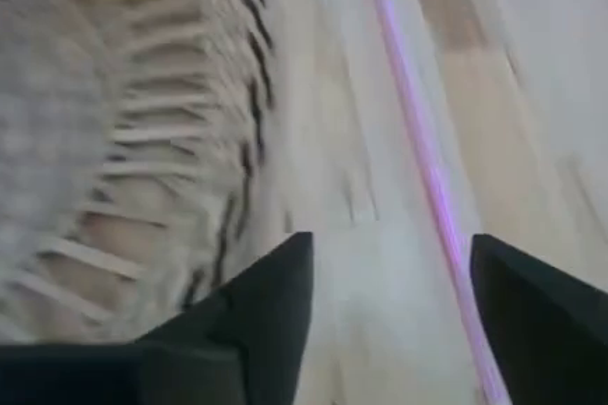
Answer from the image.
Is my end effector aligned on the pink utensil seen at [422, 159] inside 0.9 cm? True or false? false
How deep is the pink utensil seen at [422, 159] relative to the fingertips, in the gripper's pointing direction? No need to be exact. approximately 9 cm
